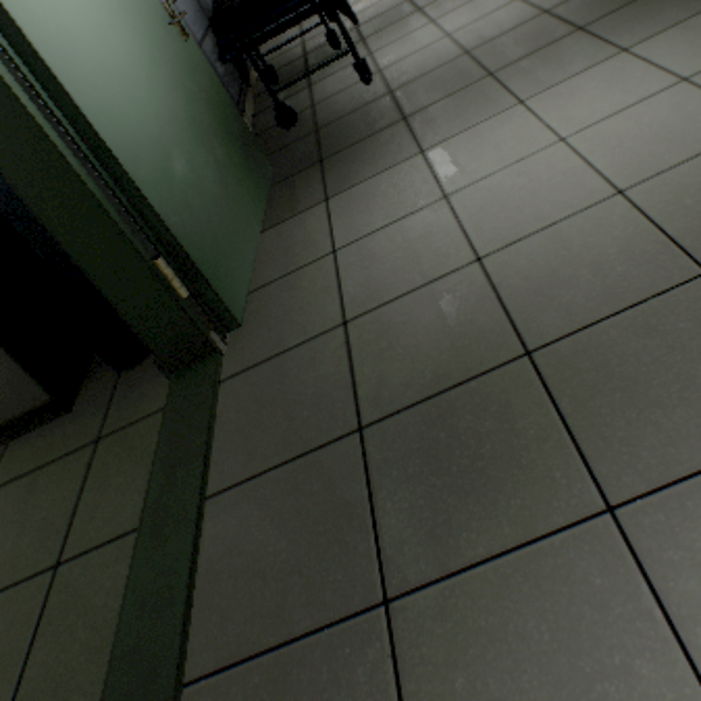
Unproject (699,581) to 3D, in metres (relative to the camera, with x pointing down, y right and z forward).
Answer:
(0.39, 0.61, 1.24)

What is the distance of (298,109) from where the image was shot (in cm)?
434

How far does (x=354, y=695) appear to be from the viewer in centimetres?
141

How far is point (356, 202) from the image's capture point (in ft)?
9.53

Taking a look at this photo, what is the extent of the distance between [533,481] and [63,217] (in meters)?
1.61

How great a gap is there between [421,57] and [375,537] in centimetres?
328

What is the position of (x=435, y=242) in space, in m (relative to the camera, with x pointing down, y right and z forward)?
(-0.41, 0.31, 2.38)

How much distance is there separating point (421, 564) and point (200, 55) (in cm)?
269

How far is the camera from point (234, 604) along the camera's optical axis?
1.70 m

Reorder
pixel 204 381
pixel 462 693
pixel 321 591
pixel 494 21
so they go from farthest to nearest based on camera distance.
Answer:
1. pixel 494 21
2. pixel 204 381
3. pixel 321 591
4. pixel 462 693

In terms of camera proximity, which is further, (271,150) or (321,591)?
(271,150)

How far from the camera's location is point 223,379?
2397mm

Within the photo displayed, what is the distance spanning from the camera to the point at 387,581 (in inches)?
60.6

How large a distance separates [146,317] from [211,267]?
0.29 m

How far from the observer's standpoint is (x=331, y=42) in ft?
16.2

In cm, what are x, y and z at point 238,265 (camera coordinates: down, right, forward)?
(-37, -46, 270)

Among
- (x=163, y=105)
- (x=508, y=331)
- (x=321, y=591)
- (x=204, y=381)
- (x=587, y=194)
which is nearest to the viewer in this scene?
(x=321, y=591)

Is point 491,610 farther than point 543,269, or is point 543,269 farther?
point 543,269

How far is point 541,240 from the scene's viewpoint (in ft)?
6.88

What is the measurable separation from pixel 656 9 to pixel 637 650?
9.39 ft

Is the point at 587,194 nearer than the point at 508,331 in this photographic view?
No

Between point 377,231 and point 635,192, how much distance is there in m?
0.99

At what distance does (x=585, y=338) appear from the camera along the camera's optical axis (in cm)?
173
